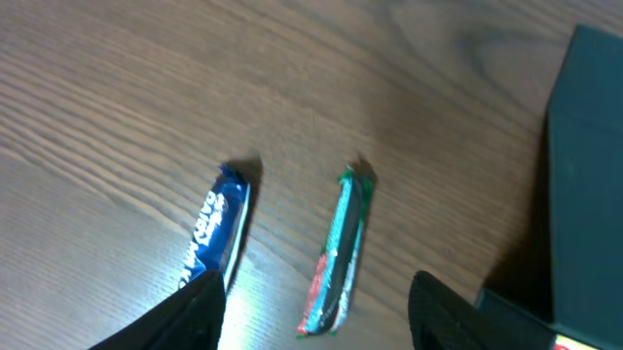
If the gripper moves 25 centimetres in the direction it points, is it still short of the blue Cadbury Dairy Milk bar, or not? Write 1 for yes and 0 for no. -> 0
Exercise: find the lateral displacement from the fingertips to the blue Cadbury Dairy Milk bar. Use centimetres. Roughly is fine. -> Just about 8 centimetres to the left.
